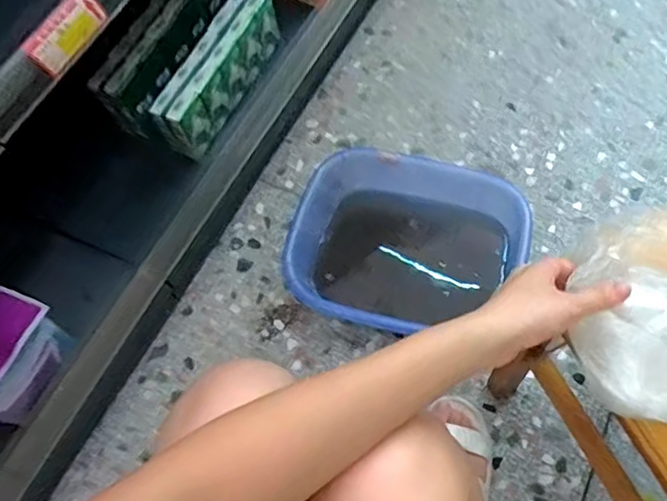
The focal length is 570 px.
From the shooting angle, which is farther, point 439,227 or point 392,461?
point 439,227

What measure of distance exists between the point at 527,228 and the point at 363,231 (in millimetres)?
265

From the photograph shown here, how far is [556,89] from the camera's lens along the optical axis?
1101 mm

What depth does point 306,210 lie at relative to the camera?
910 millimetres

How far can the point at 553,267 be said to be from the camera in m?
0.449

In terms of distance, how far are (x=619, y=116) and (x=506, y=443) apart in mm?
674

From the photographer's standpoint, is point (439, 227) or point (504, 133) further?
point (504, 133)

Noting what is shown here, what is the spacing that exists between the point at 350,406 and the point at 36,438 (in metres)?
0.599

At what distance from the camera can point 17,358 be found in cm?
74.1

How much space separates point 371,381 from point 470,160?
0.773m

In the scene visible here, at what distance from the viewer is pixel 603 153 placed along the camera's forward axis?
1.020m

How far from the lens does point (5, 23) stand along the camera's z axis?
907 mm

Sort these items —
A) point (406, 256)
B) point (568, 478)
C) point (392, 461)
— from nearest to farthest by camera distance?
point (392, 461) < point (568, 478) < point (406, 256)

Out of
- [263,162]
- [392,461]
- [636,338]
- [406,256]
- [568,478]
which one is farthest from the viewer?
[263,162]

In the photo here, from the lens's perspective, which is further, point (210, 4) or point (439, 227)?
point (210, 4)

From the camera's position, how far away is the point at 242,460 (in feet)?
1.090

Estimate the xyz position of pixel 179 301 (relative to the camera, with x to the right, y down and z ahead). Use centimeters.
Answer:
(-24.1, 9.1, 100.2)

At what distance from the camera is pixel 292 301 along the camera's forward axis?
96.8cm

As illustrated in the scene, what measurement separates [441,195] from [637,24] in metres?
0.608

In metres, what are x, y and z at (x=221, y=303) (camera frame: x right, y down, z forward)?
(-0.173, 0.092, 0.989)

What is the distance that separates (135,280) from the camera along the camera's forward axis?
0.864 metres

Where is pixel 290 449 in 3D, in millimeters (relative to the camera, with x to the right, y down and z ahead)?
(-24, 120, 343)

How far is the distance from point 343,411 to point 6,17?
2.628 ft
